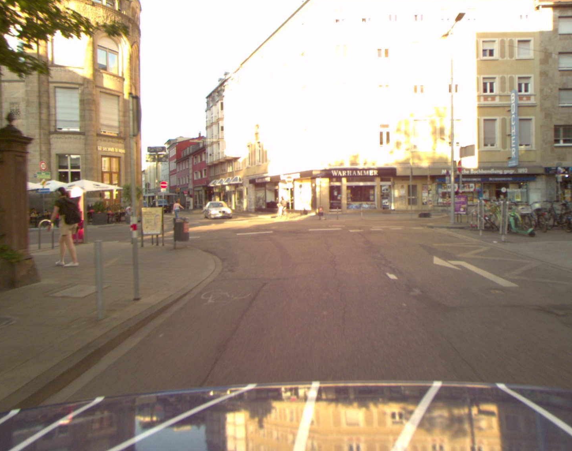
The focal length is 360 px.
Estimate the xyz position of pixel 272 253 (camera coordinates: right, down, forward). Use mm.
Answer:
(-333, 792, 10769)

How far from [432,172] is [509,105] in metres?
8.22

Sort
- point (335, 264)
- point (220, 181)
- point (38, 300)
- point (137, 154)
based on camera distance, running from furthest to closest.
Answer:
point (220, 181) > point (137, 154) > point (335, 264) > point (38, 300)

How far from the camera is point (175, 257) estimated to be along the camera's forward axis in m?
10.5

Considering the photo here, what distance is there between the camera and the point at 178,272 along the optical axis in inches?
333

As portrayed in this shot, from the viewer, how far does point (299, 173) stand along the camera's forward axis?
98.6 ft

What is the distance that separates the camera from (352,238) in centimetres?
1317

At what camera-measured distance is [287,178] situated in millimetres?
28574

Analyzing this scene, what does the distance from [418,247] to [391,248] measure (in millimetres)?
801

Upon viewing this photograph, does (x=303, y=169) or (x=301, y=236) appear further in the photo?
(x=303, y=169)

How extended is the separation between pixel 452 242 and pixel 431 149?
1886 cm

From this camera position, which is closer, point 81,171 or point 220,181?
point 81,171

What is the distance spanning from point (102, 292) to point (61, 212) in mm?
2466

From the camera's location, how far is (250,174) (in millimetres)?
42030

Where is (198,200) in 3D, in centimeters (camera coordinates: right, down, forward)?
(-1529, -461, 6604)

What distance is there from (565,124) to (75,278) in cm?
3378

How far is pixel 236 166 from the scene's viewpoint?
4609 centimetres

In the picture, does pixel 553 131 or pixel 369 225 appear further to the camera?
pixel 553 131

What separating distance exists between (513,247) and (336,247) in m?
5.24

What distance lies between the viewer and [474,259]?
838 cm

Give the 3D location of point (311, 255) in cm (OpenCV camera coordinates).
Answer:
(77, 81, 1012)

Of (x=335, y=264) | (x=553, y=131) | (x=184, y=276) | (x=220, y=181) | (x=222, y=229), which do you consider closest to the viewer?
(x=184, y=276)

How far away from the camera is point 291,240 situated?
13.3m
